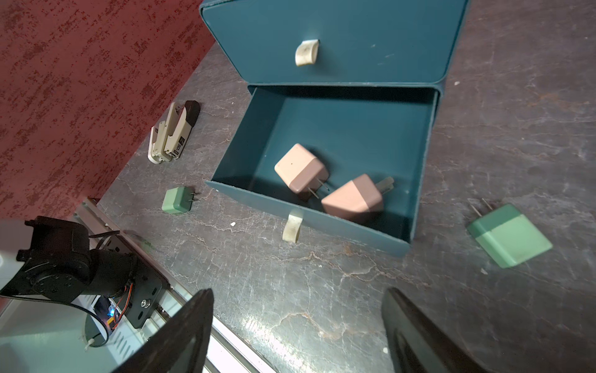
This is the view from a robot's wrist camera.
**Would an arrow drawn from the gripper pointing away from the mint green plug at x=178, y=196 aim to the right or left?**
right

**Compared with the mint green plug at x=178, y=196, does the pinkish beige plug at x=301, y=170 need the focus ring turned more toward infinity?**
no

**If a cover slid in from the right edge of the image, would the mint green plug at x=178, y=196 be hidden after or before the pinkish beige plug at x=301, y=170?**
after

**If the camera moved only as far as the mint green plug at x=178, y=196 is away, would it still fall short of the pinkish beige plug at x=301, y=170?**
no

